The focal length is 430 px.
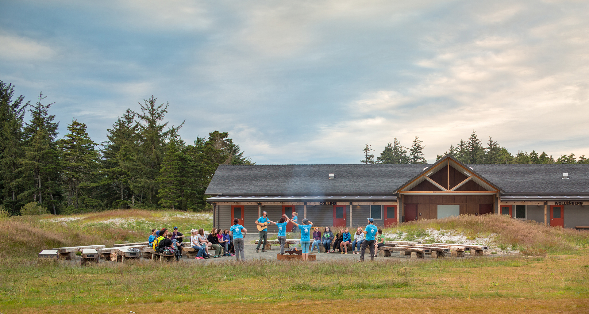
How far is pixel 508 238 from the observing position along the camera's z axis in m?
17.7

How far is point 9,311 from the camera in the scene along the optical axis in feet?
21.9

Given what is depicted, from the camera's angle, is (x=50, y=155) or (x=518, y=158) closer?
(x=50, y=155)

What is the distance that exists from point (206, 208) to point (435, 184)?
102 feet

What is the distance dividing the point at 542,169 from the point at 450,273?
28.0 m

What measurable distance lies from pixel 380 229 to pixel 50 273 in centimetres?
1172

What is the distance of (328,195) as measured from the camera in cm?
3155

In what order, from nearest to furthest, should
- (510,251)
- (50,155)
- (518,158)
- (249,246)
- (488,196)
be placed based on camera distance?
(510,251)
(249,246)
(488,196)
(50,155)
(518,158)

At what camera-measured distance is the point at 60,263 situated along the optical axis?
12.8m

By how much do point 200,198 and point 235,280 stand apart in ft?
143

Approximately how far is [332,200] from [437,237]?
1029 centimetres

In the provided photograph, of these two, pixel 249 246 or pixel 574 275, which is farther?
pixel 249 246

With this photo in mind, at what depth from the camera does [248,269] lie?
1110 centimetres

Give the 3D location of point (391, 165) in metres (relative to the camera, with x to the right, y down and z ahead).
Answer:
(8.23, 0.69, 36.59)

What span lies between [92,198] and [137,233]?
37732 millimetres

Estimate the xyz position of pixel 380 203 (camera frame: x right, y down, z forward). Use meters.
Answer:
(5.85, 3.14, 29.36)

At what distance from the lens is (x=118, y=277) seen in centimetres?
1003

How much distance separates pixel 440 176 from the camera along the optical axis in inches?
1148

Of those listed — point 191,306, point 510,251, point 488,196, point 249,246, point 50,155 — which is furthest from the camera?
point 50,155

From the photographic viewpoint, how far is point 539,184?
31.4 meters

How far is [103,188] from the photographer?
5619cm

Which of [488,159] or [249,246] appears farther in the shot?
[488,159]

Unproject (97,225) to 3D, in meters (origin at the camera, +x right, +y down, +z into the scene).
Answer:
(-14.18, 4.91, 31.05)
